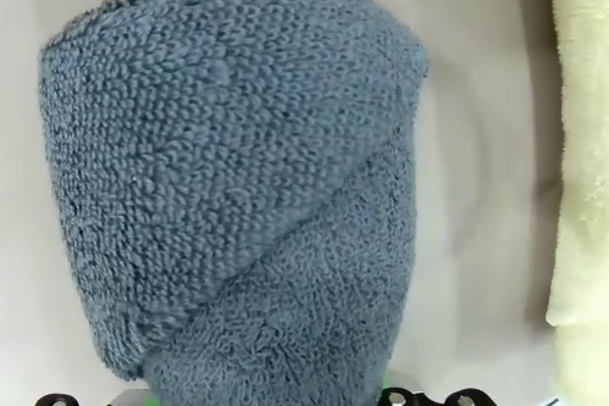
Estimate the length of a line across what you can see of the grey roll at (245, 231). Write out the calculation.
True size ≈ 7.0 cm
Edges: (66, 246), (415, 217)
Size in pixels = √((415 − 66)² + (246 − 217)²) = 350 px
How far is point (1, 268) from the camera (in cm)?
14.3
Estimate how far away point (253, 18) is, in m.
0.07
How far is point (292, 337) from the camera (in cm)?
8.2
